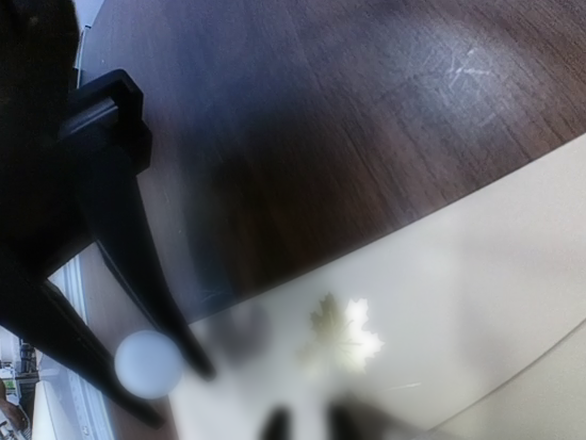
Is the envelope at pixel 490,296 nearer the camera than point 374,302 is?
Yes.
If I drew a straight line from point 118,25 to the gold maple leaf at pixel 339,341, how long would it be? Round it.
39 cm.
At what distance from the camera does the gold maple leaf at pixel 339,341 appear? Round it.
10 cm.
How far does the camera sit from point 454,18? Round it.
8 cm.
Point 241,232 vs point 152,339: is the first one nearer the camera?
No.
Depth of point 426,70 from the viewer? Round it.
8 cm.
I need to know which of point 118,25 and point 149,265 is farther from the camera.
Point 118,25.
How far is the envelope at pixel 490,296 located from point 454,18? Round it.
7 cm.
